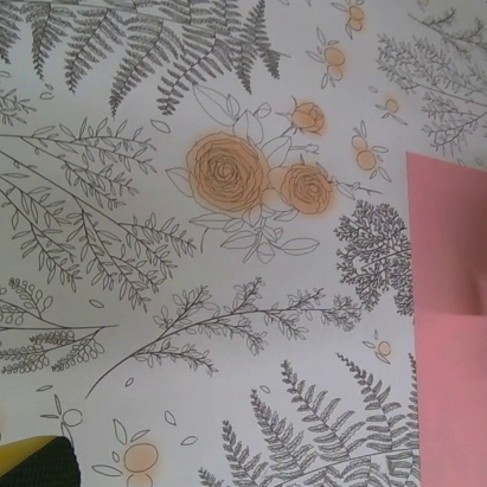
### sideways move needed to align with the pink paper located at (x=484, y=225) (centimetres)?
right 11.6

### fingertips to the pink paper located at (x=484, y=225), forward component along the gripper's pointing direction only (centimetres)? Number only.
20.2

